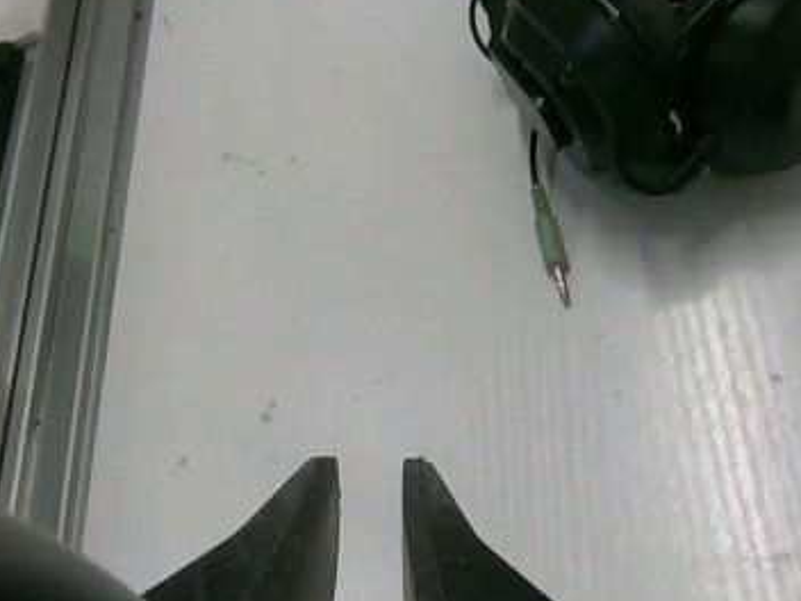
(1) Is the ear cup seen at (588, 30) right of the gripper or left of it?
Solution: right
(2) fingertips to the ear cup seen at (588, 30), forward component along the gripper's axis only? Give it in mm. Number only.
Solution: 164
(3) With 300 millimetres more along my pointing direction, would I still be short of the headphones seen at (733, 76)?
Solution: No.
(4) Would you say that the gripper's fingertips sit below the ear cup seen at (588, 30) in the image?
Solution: Yes.
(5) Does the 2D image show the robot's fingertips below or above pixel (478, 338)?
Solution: Below.
